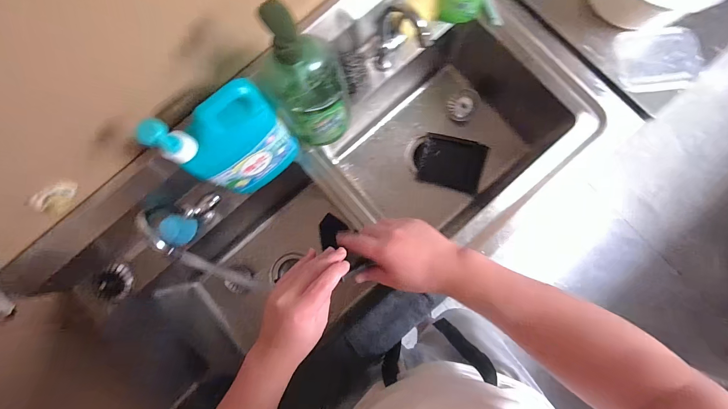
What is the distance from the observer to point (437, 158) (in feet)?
2.53

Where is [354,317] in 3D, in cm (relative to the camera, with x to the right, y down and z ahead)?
(-1.6, 20.2, 56.7)

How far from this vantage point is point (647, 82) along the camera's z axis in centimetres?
57.8

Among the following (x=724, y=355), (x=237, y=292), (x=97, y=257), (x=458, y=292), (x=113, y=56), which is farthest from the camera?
(x=724, y=355)

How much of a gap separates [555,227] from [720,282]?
598mm

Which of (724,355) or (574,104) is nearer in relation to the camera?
(574,104)

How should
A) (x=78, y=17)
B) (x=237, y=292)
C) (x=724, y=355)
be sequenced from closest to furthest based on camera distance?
(x=78, y=17)
(x=237, y=292)
(x=724, y=355)

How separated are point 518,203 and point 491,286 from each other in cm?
29.1

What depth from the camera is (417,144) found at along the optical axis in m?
0.79

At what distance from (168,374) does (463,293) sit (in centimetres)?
59.1

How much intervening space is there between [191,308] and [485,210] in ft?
2.12

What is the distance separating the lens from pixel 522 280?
1.061ft

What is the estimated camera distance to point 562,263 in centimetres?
161.5

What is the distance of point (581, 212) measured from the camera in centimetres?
155.6

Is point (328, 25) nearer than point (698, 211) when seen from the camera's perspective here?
Yes

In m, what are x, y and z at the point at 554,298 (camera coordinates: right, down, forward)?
(0.184, 0.091, 0.308)

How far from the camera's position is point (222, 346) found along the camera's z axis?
69.6 cm

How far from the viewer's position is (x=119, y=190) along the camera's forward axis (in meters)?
0.50

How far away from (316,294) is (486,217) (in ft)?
1.20

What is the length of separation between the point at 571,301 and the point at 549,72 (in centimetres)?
47.7

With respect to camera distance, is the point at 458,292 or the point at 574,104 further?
the point at 574,104

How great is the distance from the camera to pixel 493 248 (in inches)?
22.42

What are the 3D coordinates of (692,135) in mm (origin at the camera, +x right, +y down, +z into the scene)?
(1433, -303, 1385)
